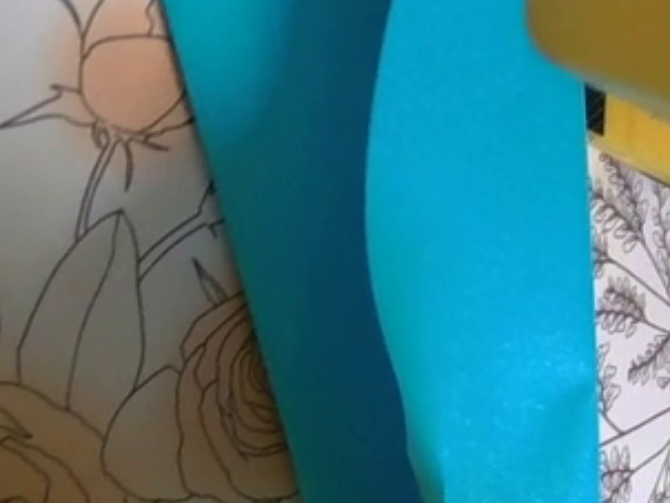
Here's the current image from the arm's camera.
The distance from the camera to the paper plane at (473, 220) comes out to 10.7 centimetres.
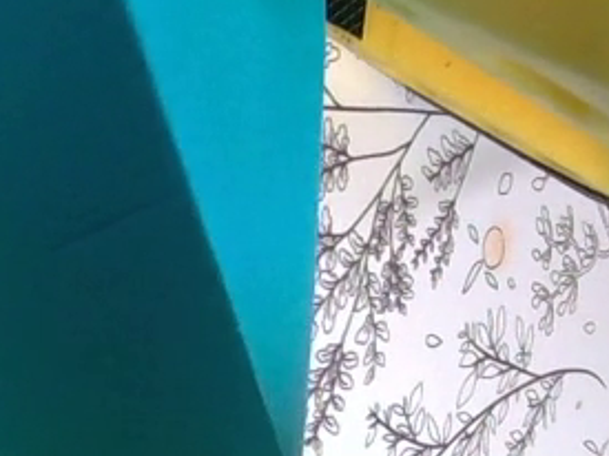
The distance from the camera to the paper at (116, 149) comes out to 7.5 centimetres.
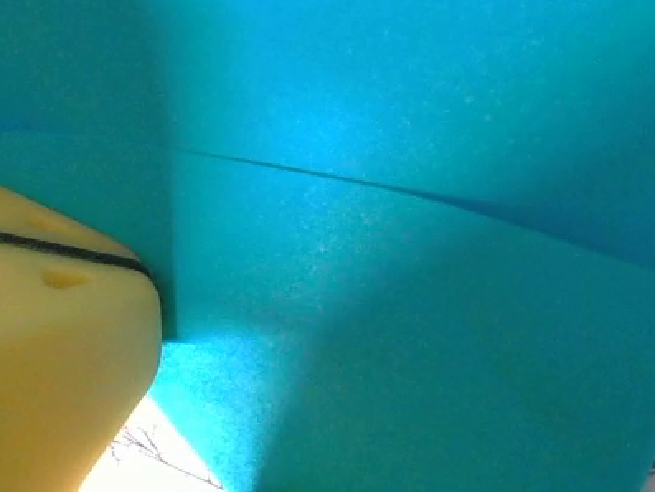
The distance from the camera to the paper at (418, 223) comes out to 6.2 centimetres.
